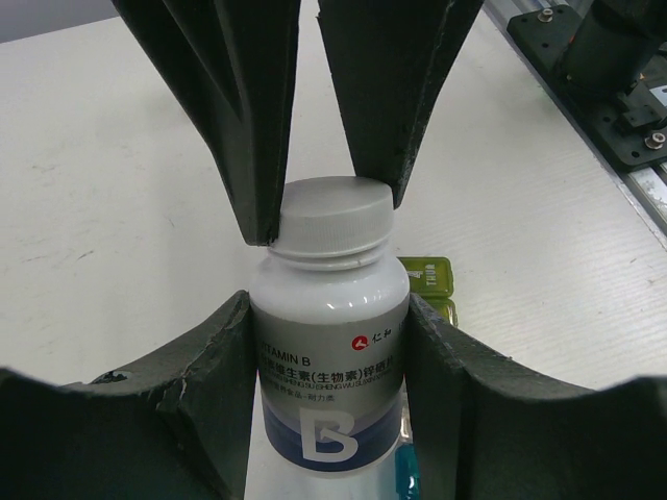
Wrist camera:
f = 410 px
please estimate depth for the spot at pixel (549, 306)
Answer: 27.9 cm
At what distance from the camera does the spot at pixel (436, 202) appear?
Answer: 32.0 cm
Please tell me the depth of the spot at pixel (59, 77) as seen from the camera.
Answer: 40.1 cm
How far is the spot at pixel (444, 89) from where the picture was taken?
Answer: 37.2 cm
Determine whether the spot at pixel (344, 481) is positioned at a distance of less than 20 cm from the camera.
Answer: nope
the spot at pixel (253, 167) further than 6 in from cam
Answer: nope
